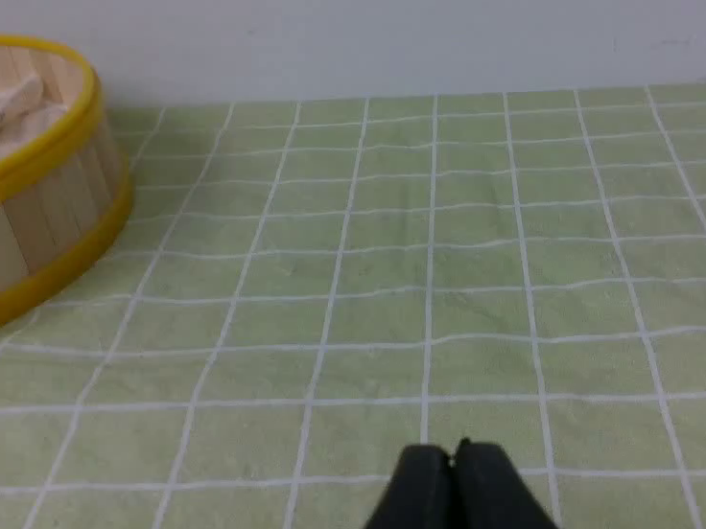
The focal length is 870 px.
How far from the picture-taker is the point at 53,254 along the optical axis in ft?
1.47

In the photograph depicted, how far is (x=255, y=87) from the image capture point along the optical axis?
2.047ft

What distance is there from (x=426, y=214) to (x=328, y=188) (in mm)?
68

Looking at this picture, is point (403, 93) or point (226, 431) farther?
point (403, 93)

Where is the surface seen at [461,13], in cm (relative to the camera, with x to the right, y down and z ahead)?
(7.2, -16.6, 57.5)

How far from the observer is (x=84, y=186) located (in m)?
0.46

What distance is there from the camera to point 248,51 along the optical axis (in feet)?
2.00

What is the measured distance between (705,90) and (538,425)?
0.34 meters

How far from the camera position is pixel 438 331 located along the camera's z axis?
1.281 feet

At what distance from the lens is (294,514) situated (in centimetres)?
31.3

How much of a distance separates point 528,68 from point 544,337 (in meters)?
0.27

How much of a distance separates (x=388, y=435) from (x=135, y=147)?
328 millimetres

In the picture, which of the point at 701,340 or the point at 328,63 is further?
the point at 328,63

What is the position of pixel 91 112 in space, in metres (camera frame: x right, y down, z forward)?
(-0.135, -0.079, 0.470)

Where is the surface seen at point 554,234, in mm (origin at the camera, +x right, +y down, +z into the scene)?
(105, -16, 446)

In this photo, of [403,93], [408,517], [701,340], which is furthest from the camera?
[403,93]

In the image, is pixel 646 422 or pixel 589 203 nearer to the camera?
pixel 646 422

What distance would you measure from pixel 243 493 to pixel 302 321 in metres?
0.10

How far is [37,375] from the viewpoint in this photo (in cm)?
39.5

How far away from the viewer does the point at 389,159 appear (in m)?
0.54

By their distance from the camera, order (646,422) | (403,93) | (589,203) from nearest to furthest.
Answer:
1. (646,422)
2. (589,203)
3. (403,93)

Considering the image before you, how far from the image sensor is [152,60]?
2.043ft

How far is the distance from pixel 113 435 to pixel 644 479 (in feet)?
0.68
